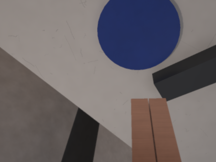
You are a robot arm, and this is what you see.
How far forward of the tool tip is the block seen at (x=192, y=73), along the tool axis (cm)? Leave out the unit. 10.1
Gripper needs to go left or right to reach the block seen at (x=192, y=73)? right
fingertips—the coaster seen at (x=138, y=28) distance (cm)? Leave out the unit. 12.1
